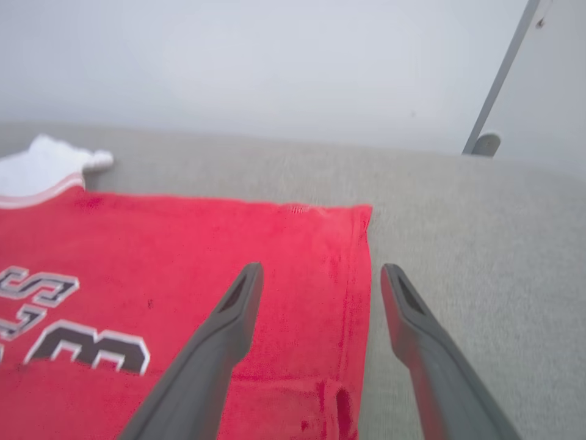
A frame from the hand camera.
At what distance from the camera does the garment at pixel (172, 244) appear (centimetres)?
27.0 cm
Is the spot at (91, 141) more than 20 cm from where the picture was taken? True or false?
true
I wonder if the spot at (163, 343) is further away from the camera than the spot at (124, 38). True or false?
false
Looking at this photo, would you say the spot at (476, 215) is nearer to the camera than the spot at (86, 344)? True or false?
false
